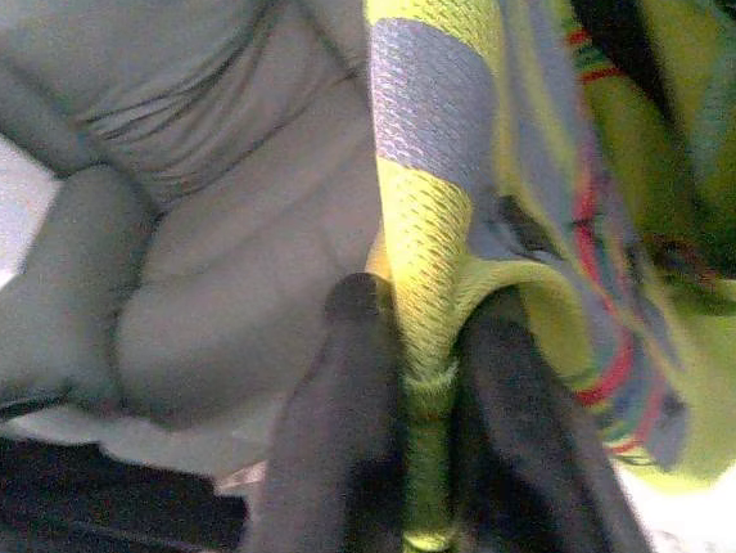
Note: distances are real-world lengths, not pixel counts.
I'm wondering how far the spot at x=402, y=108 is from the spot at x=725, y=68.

151 mm

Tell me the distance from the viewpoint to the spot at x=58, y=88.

946 mm

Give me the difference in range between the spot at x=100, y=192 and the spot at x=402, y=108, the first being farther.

911 mm

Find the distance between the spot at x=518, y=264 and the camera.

81 mm

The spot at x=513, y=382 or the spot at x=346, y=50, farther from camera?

the spot at x=346, y=50

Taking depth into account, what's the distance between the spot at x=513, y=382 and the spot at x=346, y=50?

1001 mm

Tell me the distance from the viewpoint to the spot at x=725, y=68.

164 mm

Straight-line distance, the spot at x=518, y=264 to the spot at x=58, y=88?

1098 mm

